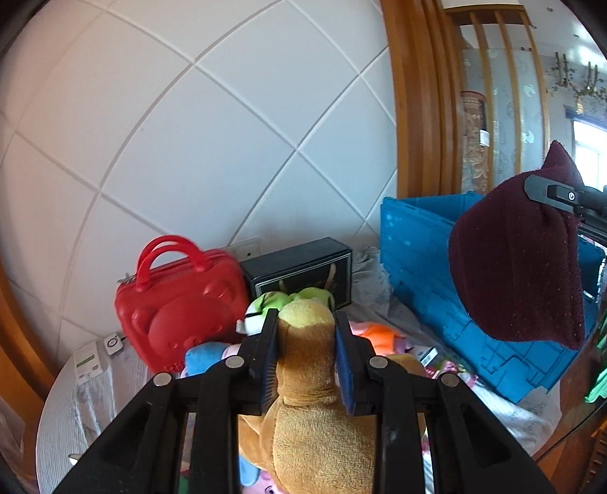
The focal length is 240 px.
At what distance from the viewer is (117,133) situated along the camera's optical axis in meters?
0.42

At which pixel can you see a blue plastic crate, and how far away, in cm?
(418, 249), 49.3 cm

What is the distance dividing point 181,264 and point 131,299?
131 mm

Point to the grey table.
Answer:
[70,406]

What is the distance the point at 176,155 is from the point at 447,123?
1.09 meters

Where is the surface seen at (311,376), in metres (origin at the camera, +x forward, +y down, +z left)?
(0.091, 0.054, -0.003)

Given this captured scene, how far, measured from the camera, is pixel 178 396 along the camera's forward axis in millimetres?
59

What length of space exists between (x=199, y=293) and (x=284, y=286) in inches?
7.64

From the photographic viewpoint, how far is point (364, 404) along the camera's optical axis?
0.203 ft

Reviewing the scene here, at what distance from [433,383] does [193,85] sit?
72.4 cm

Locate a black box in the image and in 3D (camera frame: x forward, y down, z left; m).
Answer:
(301,268), at (0.552, 0.050, 0.005)

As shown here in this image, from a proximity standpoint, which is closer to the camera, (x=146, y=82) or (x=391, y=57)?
(x=146, y=82)

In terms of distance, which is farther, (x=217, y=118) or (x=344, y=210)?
(x=344, y=210)

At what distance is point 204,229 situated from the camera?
2.113 feet

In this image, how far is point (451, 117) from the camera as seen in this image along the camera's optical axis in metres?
0.86

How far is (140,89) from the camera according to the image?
41.4 centimetres

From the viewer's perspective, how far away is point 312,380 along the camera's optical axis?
9.1 centimetres

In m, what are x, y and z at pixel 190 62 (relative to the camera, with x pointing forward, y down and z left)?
(0.454, -0.504, 0.306)

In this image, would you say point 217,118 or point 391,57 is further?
point 391,57

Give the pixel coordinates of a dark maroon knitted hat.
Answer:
(516,265)

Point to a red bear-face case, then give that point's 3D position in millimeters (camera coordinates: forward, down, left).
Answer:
[179, 304], at (403, 106, 234)

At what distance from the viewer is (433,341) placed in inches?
19.13
